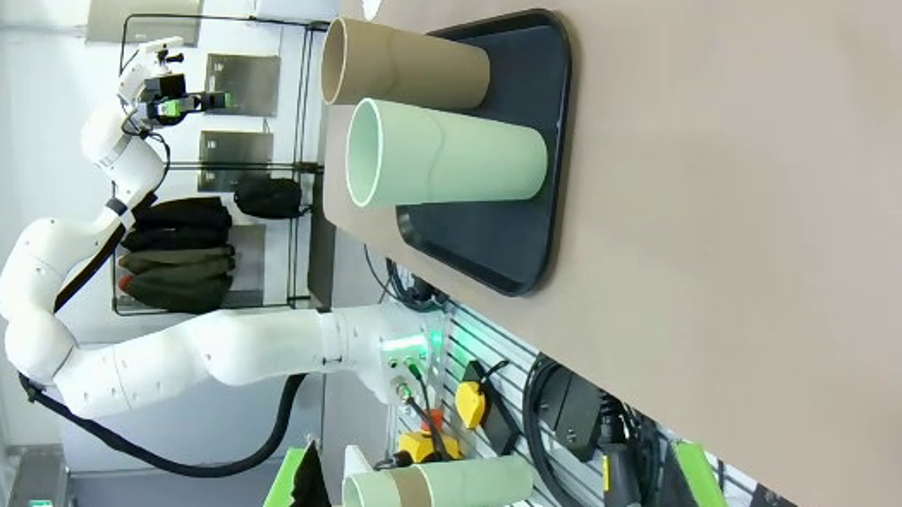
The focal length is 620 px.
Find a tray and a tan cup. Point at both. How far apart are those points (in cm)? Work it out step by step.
Tray: at (511, 246), depth: about 58.9 cm
Tan cup: at (416, 66), depth: about 57.0 cm
Gap across the image: about 19.6 cm
Depth gap = 58.9 - 57.0 = 1.9 cm
Distance = sqrt(gap across the image^2 + depth gap^2) = sqrt(19.6^2 + 1.9^2) = 19.7 cm
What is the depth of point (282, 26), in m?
3.972
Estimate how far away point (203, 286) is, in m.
3.958
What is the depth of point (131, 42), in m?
3.490
